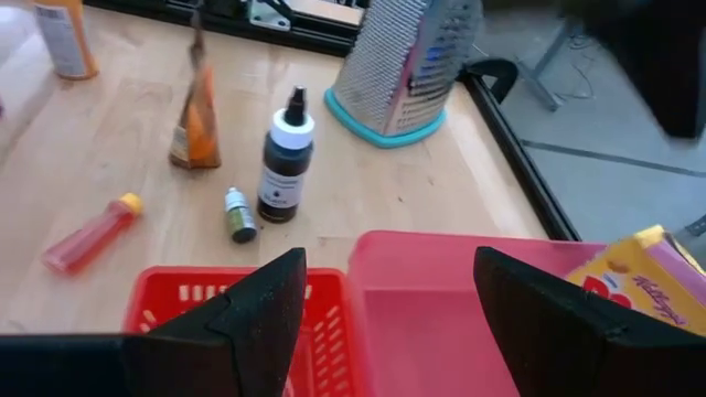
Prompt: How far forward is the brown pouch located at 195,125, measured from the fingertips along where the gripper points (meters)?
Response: 0.173

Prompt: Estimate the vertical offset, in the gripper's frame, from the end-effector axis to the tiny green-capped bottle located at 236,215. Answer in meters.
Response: down 0.050

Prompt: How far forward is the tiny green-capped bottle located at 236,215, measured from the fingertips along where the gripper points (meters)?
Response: 0.154

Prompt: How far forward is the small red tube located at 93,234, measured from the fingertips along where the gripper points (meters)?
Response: 0.116

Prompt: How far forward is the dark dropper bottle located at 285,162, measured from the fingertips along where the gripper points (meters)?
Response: 0.146

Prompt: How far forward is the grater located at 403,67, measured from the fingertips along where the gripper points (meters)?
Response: 0.277

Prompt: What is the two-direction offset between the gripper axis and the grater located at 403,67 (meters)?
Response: right 0.037 and up 0.056

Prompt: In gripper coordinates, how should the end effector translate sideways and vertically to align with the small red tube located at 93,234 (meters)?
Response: left 0.184 and down 0.047

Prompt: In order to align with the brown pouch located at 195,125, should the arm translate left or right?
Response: left

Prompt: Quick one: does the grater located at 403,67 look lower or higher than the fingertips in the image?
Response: higher

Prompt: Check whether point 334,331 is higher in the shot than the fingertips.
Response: no

